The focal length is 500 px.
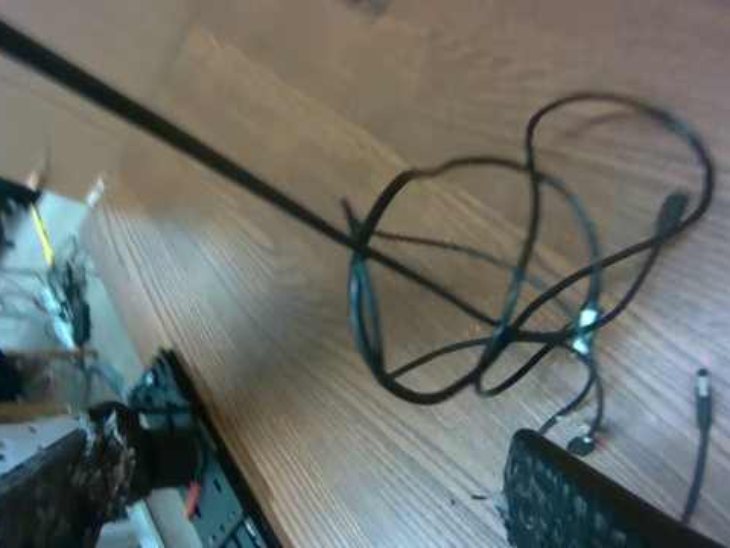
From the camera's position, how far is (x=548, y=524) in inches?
3.30

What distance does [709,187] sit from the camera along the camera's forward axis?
1.152 feet

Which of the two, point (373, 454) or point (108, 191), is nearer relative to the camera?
point (373, 454)

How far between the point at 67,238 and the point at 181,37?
2.42 metres

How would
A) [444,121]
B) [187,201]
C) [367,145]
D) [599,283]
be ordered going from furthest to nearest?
[187,201] > [367,145] > [444,121] > [599,283]

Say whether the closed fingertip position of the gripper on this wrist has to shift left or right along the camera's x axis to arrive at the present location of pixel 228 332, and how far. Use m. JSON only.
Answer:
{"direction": "left", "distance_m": 0.154}

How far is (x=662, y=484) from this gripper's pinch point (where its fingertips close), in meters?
0.32

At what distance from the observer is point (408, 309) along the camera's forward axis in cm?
45.5

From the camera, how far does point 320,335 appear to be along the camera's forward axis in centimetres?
50.2

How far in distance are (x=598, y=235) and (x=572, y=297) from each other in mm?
50

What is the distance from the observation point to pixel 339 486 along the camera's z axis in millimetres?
452

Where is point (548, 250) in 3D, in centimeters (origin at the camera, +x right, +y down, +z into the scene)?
(14.2, -1.8, 39.9)

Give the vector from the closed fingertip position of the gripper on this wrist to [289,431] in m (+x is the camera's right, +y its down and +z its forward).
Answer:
(-0.068, 0.126, 0.403)

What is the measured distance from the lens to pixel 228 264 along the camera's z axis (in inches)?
23.91

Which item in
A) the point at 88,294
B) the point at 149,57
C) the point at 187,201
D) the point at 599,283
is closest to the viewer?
the point at 599,283

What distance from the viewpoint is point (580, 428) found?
35.9 centimetres

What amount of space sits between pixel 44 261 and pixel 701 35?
331.4cm

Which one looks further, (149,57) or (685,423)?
(149,57)

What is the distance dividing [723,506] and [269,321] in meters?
0.40

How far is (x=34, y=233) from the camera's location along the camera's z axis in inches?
119.44

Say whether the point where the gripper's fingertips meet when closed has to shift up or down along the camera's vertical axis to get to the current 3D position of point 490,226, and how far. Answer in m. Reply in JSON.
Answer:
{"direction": "up", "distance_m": 0.075}

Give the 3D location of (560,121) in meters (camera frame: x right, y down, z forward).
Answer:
(0.158, -0.125, 0.417)

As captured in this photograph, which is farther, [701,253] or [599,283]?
[599,283]

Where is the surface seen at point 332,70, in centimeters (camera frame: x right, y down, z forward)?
(-4.0, -24.0, 58.1)

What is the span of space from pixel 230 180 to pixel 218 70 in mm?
220

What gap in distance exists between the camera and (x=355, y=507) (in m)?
0.44

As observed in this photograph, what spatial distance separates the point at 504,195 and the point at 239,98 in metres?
0.42
